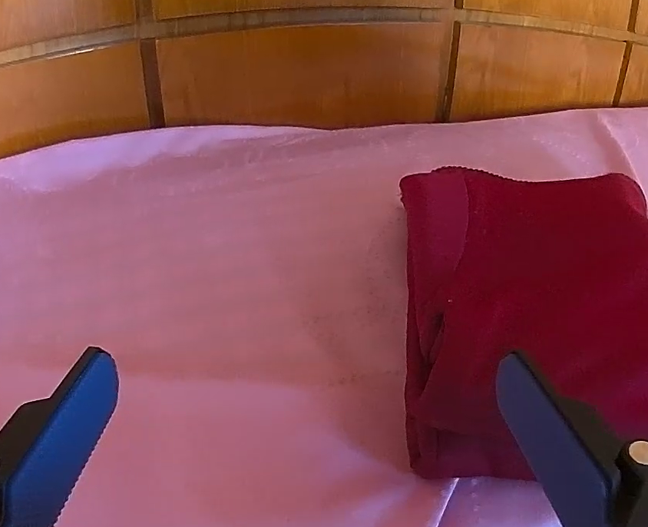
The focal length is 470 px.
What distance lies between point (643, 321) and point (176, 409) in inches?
9.82

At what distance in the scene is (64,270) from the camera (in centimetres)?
32.7

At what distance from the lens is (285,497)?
201mm

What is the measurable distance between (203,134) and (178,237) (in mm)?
204

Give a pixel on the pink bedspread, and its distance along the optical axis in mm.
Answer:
(78, 287), 313 mm

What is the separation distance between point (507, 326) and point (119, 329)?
0.229 m

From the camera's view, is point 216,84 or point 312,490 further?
point 216,84

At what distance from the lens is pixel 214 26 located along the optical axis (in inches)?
18.79

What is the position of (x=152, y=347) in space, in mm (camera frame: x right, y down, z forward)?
(-104, 52, 271)

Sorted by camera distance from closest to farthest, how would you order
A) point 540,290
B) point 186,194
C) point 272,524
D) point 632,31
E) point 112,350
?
point 272,524, point 540,290, point 112,350, point 186,194, point 632,31

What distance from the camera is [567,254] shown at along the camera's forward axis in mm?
244

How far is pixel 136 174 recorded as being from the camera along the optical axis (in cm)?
44.8

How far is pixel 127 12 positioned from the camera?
0.440m

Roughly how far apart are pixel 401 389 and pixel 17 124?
530 millimetres

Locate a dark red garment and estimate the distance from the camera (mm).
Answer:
(554, 309), 211 mm

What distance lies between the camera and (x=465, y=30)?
546 millimetres

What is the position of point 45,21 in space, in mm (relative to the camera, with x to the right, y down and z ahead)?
(-316, -268, 415)

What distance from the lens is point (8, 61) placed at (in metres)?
0.427

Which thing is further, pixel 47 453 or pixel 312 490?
pixel 312 490
